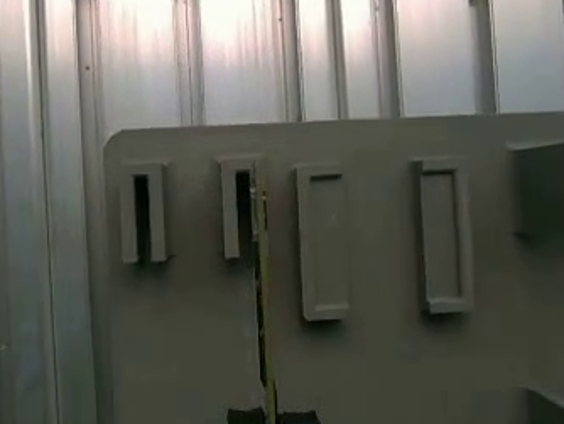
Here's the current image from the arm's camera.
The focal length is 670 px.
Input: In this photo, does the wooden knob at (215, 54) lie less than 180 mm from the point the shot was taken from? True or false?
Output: This photo doesn't show any wooden knob.
Input: Give a pixel on the grey fixture plate, and its distance along the optical axis in millimetres.
Output: (367, 345), 266 mm
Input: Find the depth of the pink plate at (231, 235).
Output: I don't see the pink plate anywhere in the frame.
